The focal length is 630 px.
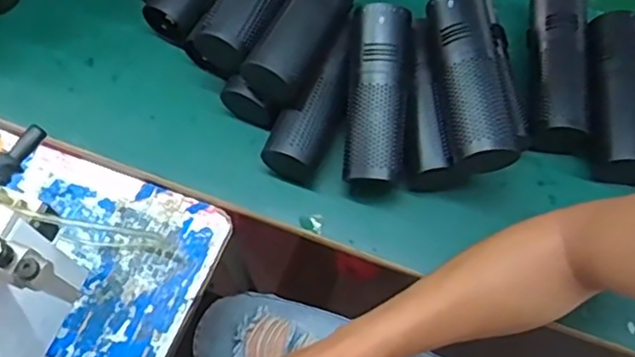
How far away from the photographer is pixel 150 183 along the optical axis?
62.7 cm

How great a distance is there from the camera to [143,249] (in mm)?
598

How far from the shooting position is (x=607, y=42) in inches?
24.00

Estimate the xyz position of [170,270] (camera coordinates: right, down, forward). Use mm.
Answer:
(-139, 87, 590)

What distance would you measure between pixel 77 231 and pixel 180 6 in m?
0.247

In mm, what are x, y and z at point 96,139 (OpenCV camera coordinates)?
(-225, -39, 634)

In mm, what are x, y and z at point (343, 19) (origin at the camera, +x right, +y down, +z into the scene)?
(25, -151, 600)

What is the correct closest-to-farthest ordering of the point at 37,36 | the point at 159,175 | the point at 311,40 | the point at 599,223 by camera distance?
1. the point at 599,223
2. the point at 311,40
3. the point at 159,175
4. the point at 37,36

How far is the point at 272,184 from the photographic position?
60.9 cm

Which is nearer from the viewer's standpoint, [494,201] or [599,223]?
[599,223]

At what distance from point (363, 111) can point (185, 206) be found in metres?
0.198

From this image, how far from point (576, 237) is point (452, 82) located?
165 millimetres

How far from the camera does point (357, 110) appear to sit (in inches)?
22.65

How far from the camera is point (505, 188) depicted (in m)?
0.603

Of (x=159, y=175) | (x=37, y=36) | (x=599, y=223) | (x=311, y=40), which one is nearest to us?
(x=599, y=223)

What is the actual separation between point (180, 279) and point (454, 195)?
0.888ft

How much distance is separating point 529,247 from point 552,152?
0.469 feet

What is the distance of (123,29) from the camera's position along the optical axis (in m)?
0.688

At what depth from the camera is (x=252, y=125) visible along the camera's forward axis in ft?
2.076

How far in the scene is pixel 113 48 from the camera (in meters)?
0.679

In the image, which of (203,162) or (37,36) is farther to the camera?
(37,36)

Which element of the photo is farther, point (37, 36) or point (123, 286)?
point (37, 36)

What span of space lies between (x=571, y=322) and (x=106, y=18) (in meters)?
0.567
